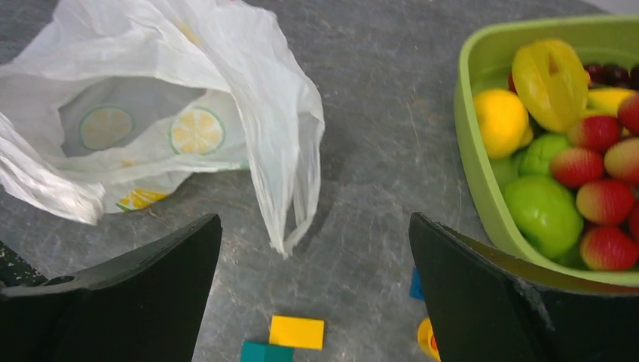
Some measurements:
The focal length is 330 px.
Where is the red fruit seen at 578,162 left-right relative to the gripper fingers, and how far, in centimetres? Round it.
23 centimetres right, roughly.
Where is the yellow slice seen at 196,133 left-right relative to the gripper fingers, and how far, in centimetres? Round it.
12 centimetres left, roughly.
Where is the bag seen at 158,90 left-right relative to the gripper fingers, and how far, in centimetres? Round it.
20 centimetres left, roughly.
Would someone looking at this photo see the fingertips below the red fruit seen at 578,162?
Yes.
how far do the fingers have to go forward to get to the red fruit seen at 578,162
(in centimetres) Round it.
The red fruit seen at 578,162 is 11 centimetres ahead.
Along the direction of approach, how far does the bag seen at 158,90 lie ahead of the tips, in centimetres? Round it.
27 centimetres ahead.
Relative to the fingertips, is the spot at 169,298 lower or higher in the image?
In the image, the spot at 169,298 appears lower than the fingertips.
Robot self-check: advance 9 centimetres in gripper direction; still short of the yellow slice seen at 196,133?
yes
